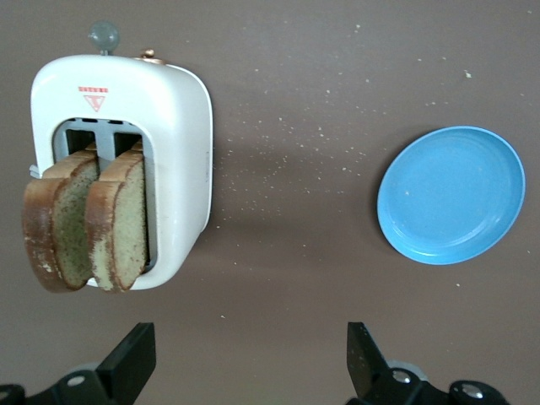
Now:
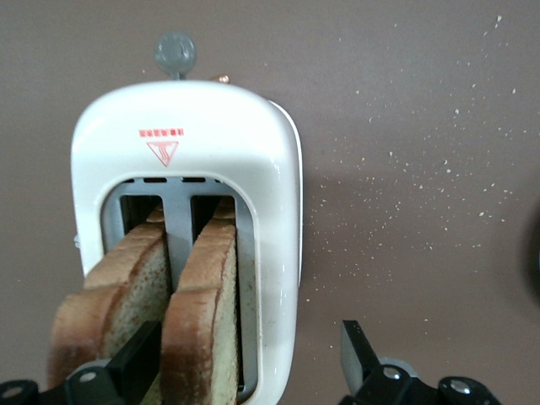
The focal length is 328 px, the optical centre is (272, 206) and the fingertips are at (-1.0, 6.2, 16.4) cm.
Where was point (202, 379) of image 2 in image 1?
[107, 222]
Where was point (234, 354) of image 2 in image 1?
[142, 237]
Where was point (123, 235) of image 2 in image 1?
[68, 155]
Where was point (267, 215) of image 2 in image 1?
[162, 148]
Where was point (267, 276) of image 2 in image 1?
[162, 187]
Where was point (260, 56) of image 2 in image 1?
[183, 34]
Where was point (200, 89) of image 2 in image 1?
[119, 63]
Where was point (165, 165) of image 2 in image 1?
[96, 111]
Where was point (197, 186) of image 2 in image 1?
[118, 127]
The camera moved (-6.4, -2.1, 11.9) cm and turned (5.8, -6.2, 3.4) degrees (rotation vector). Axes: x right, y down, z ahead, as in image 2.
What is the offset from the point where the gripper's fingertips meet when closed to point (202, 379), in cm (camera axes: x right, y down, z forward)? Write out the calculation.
Match in image 1: (107, 222)
Lens distortion: small
With the camera's turn undone = (107, 222) rotated by (-5.8, 6.2, -3.4) degrees = (150, 262)
Parallax in y = 262 - 379 = -117 px
Pixels from centre = 262 - 206 = 56 px
Depth = (focal length · move down - pixels from centre · move ahead) / parallax = (328 · (-2.1) - 56 · 11.9) / (-117) = (-688.8 - 666.4) / (-117) = -1355.2 / (-117) = 11.6 cm
Right of the camera = (x - centre x) · depth / focal length = (202 - 272) · 11.6 / 328 = -2.5 cm
Down from the camera = (y - centre y) · depth / focal length = (379 - 206) · 11.6 / 328 = 6.1 cm
Offset = (right, down, depth) - fingertips = (-2.5, 6.1, 11.6) - (-1.0, 6.2, 16.4) = (-1.5, -0.1, -4.8) cm
Between the fingers? maybe
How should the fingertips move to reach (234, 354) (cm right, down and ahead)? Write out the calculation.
Match in image 1: (142, 237)
Lens distortion: small
With the camera's turn undone = (142, 237) rotated by (-5.8, 6.2, -3.4) degrees = (183, 276)
Parallax in y = 276 - 354 = -78 px
Pixels from centre = 276 - 206 = 70 px
Depth = (focal length · move down - pixels from centre · move ahead) / parallax = (328 · (-2.1) - 70 · 11.9) / (-78) = (-688.8 - 833) / (-78) = -1521.8 / (-78) = 19.5 cm
Right of the camera = (x - centre x) · depth / focal length = (234 - 272) · 19.5 / 328 = -2.3 cm
Down from the camera = (y - centre y) · depth / focal length = (354 - 206) · 19.5 / 328 = 8.8 cm
Offset = (right, down, depth) - fingertips = (-2.3, 8.8, 19.5) - (-1.0, 6.2, 16.4) = (-1.3, 2.6, 3.1) cm
Between the fingers? no
